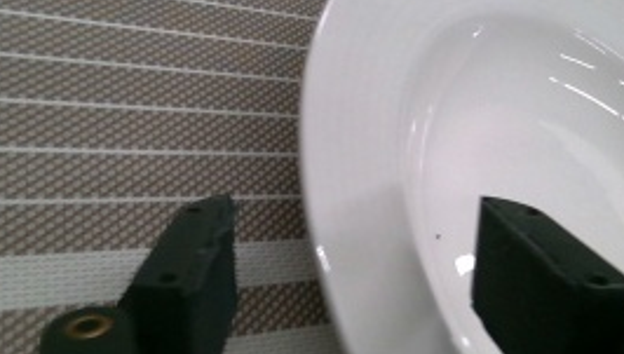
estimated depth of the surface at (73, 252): 11 cm
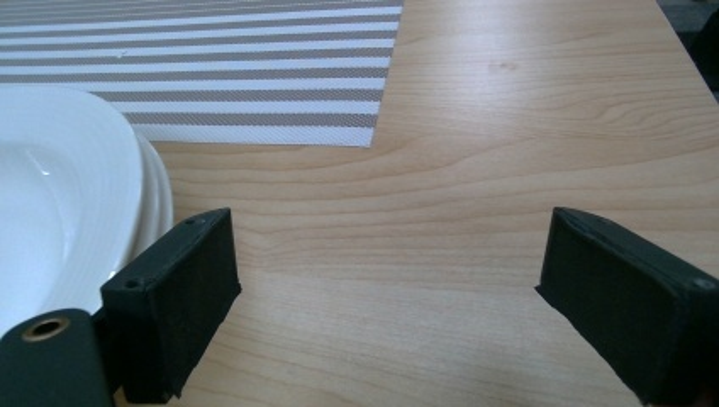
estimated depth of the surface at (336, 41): 26 cm
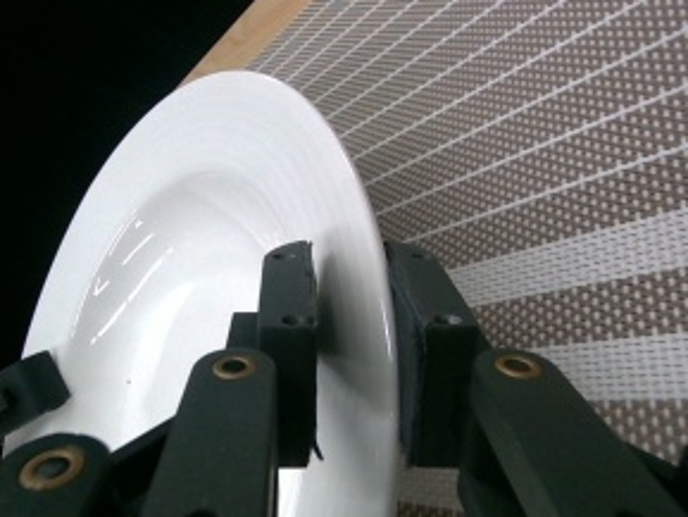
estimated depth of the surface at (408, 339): 8 cm
